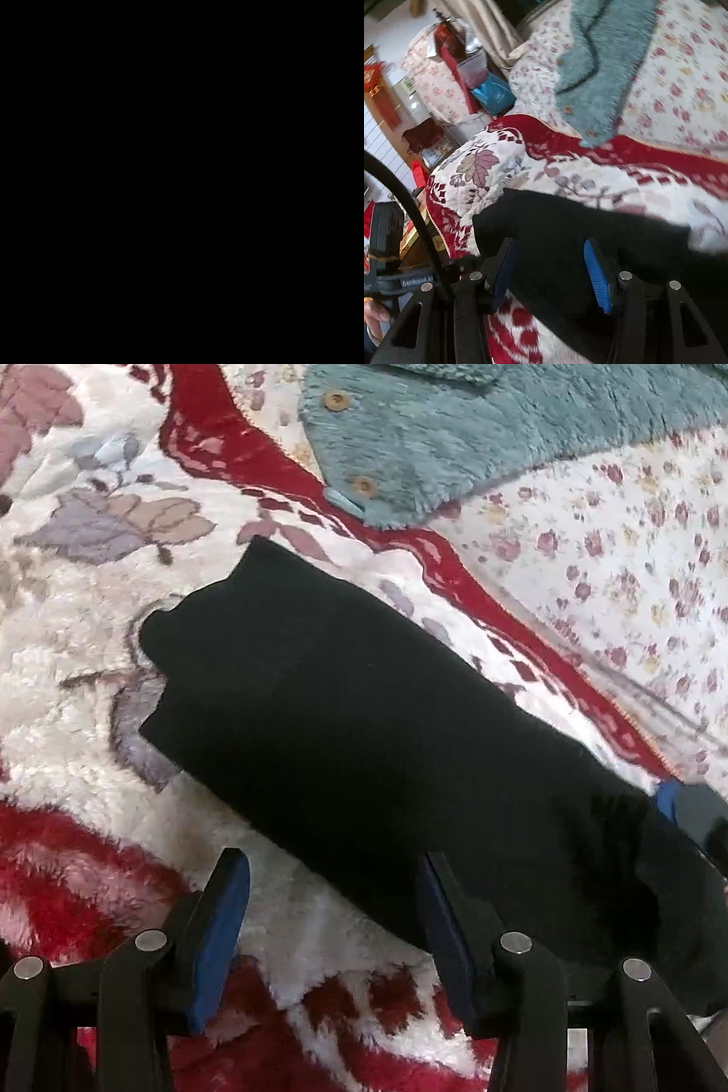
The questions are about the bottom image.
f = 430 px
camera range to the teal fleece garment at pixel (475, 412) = 14.0 in
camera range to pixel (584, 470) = 15.2 in
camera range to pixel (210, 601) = 5.6 in
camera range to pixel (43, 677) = 5.5 in
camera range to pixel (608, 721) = 16.0 in
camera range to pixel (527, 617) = 17.8 in
